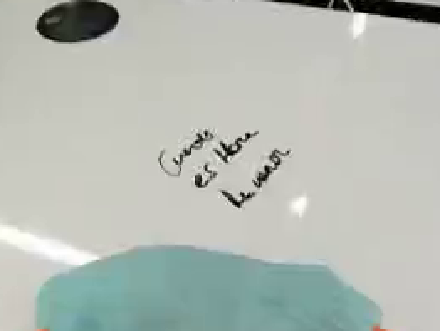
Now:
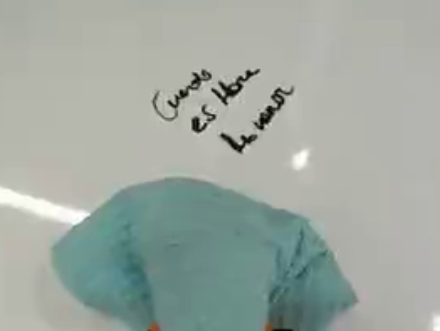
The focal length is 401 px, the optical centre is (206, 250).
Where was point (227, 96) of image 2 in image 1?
[227, 155]
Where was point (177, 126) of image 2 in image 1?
[180, 182]
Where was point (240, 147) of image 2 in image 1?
[239, 202]
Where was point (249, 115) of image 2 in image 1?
[248, 173]
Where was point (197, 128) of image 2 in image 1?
[199, 184]
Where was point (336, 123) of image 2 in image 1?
[329, 182]
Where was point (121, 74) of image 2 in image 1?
[130, 133]
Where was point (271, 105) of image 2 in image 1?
[268, 164]
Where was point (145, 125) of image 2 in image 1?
[150, 181]
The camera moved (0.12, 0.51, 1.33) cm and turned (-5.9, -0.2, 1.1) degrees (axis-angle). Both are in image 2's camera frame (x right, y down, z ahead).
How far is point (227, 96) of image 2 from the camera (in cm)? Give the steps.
Same point in image 1: (227, 155)
Lens distortion: small
Corrected for the turn = (227, 155) rotated by (5.9, 0.2, -1.1) degrees = (227, 110)
Disparity in y = 110 - 96 = 14 px
Pixels from centre = 110 - 250 = -140 px
Depth = (focal length · move down - pixels from centre · move ahead) / disparity = (401 · 0.51 - (-140) · 1.33) / 14 = (204.51 - (-186.2)) / 14 = 390.71 / 14 = 27.9 cm
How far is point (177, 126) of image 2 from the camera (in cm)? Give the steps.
Same point in image 1: (180, 182)
Lens distortion: small
Corrected for the turn = (180, 182) rotated by (5.9, 0.2, -1.1) degrees = (179, 139)
Disparity in y = 139 - 126 = 13 px
Pixels from centre = 139 - 250 = -111 px
Depth = (focal length · move down - pixels from centre · move ahead) / disparity = (401 · 0.51 - (-111) · 1.33) / 13 = (204.51 - (-147.63)) / 13 = 352.14 / 13 = 27.1 cm
